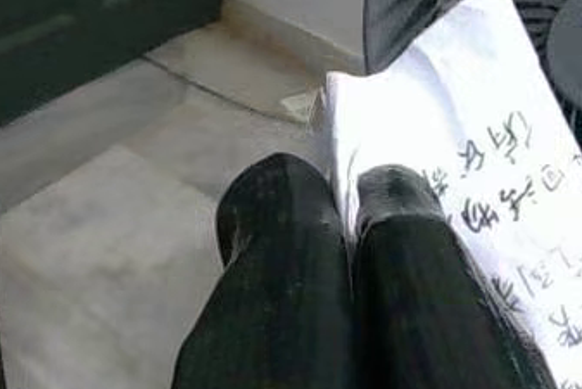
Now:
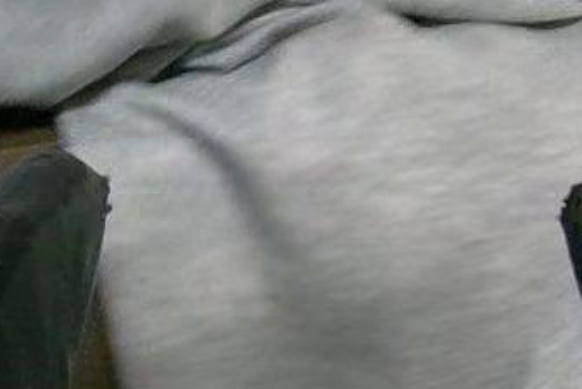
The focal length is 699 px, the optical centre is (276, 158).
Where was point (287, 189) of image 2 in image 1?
out of view
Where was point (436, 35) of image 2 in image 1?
out of view
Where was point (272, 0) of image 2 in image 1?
out of view
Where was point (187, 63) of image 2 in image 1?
out of view
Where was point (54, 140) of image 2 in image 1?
out of view
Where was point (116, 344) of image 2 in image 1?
out of view
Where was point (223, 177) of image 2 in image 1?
out of view
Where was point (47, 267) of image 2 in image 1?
on the gripper
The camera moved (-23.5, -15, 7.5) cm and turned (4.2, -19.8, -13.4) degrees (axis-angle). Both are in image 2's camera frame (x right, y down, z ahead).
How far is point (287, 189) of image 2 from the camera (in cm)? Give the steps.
Match in image 1: out of view, so can't triangulate
Depth by eye ≈ 18.3 cm
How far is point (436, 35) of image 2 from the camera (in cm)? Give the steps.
Match in image 1: out of view, so can't triangulate
Depth by eye ≈ 20.8 cm
